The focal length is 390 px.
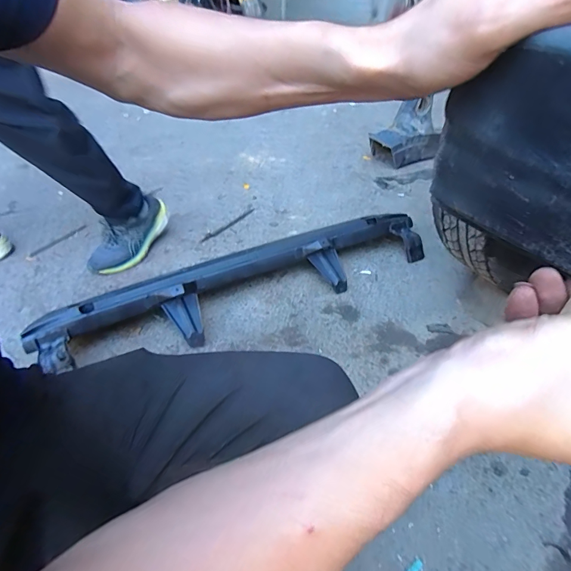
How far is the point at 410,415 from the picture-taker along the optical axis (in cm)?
16.9

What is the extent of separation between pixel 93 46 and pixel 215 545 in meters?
0.345

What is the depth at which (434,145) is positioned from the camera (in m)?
1.690

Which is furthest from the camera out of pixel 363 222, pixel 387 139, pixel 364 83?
pixel 387 139

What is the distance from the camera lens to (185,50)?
0.295 m

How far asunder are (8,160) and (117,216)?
126.6 centimetres

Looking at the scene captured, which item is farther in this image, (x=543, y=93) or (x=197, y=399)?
(x=197, y=399)

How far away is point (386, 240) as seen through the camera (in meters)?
1.243

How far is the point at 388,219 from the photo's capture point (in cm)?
118.8

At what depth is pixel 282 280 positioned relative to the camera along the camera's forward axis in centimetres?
111.1

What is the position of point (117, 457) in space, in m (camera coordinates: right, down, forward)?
(-0.151, 0.154, 0.350)

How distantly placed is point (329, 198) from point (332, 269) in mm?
547

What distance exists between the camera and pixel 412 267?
1.151m

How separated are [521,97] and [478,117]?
2.8 cm

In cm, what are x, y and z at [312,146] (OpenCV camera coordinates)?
(13.5, -70.4, 198.8)

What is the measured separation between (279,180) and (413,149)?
0.590 metres

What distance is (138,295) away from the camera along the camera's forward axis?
91.9 centimetres

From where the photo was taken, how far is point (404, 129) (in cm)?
167.9

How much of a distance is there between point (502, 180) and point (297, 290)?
0.852 meters

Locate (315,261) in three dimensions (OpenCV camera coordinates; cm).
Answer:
(8.1, -6.5, 107.7)

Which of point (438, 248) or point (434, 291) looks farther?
point (438, 248)

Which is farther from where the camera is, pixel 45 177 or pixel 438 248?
pixel 45 177

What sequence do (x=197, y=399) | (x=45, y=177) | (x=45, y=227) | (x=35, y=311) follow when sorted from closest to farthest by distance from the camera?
(x=197, y=399)
(x=35, y=311)
(x=45, y=227)
(x=45, y=177)
